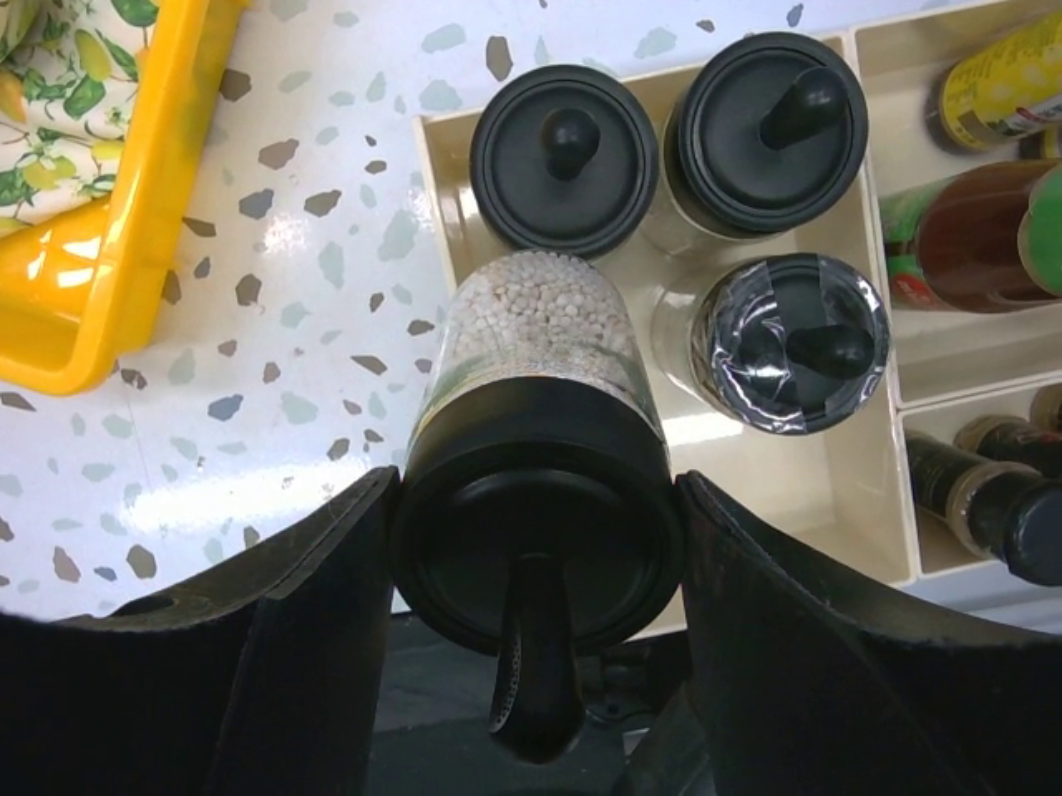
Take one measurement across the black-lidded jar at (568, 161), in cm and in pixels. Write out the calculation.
True span ≈ 5.9 cm
Opposite edges: (470, 161), (657, 161)
Span in pixels = 657 - 470 = 187 px
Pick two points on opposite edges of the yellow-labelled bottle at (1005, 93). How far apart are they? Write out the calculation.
True span ≈ 4.0 cm
Opposite edges: (985, 47), (1024, 135)
Span in pixels = √((1024 - 985)² + (135 - 47)²) = 96 px
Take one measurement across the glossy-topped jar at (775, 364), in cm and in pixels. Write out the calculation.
True span ≈ 5.8 cm
Opposite edges: (757, 260), (787, 434)
Span in pixels = √((787 - 757)² + (434 - 260)²) = 177 px
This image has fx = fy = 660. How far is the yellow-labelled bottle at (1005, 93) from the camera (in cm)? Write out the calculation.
Distance = focal length · true span / span in pixels = 660 · 4.0 / 96 = 27.5 cm
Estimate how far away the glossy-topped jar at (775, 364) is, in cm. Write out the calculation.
Distance = focal length · true span / span in pixels = 660 · 5.8 / 177 = 21.6 cm
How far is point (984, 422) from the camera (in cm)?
32.4
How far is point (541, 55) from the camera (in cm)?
30.8
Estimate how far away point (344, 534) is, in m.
0.104
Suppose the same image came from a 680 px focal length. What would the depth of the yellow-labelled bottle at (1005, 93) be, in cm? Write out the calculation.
Distance = focal length · true span / span in pixels = 680 · 4.0 / 96 = 28.3 cm
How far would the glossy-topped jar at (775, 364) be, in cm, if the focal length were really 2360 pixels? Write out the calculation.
Distance = focal length · true span / span in pixels = 2360 · 5.8 / 177 = 77.3 cm
